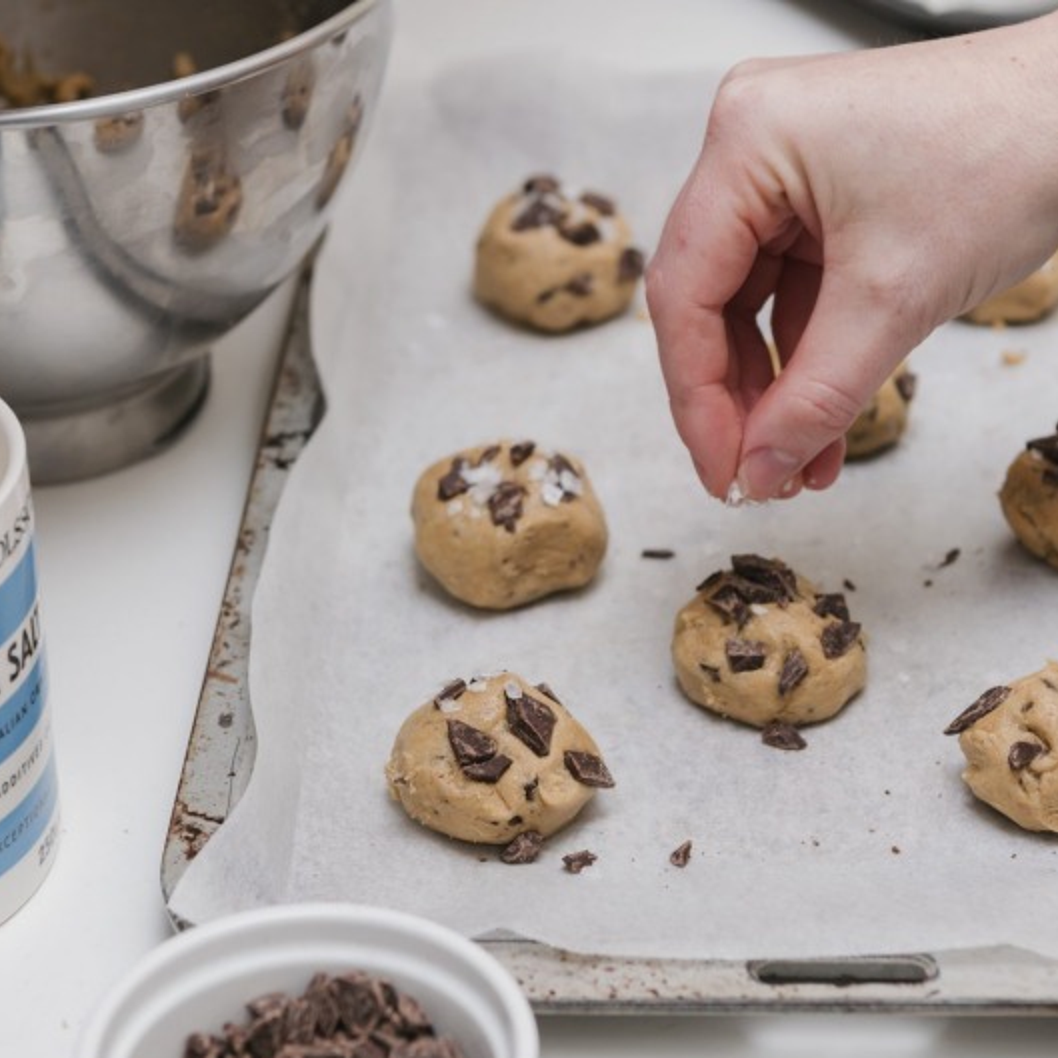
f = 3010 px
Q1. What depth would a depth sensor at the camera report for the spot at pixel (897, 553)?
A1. 77.8 centimetres

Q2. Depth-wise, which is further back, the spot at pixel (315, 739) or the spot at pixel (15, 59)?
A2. the spot at pixel (15, 59)

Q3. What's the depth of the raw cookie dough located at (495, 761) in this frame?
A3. 66.6 centimetres

